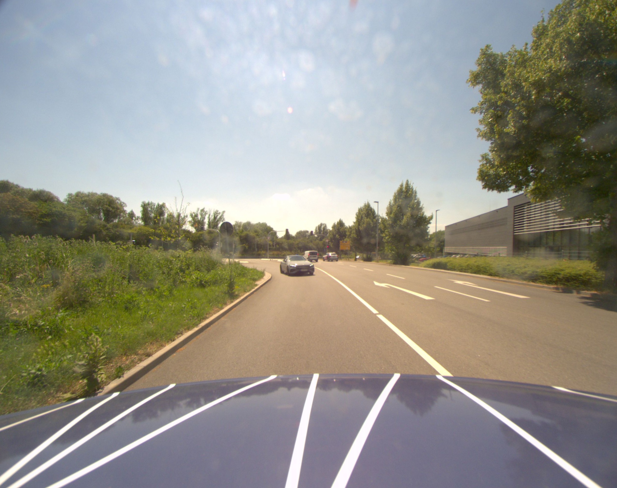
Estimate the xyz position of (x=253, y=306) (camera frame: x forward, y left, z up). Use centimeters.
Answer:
(792, 182, -208)

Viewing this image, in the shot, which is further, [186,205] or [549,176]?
[186,205]

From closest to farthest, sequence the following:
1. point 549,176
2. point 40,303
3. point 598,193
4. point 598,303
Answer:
point 40,303 < point 598,303 < point 598,193 < point 549,176

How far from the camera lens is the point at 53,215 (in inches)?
1779

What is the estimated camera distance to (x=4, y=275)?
258 inches

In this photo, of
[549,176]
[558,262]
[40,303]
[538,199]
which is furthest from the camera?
[558,262]

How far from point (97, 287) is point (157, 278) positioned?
5.76 ft

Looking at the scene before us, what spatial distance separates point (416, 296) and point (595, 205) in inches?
263

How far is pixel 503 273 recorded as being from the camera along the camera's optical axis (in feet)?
50.7

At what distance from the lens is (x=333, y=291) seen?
395 inches

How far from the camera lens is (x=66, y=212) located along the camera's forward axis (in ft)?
146

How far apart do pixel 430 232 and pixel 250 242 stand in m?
58.5

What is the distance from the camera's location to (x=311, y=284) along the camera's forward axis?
12285 millimetres

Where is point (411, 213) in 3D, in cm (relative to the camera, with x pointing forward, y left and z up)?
(2322, -1013, 293)

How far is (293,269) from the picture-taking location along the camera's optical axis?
16.2 metres

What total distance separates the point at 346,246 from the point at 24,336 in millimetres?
46077

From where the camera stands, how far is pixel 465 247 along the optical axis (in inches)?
2847

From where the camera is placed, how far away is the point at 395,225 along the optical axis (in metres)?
24.0

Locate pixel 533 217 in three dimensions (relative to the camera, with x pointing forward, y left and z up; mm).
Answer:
(36181, -34962, 4065)

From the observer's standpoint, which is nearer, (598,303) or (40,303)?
(40,303)

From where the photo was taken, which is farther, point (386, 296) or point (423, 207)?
point (423, 207)

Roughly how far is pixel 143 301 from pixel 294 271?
1036 cm

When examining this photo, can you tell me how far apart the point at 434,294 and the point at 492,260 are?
13.8 meters
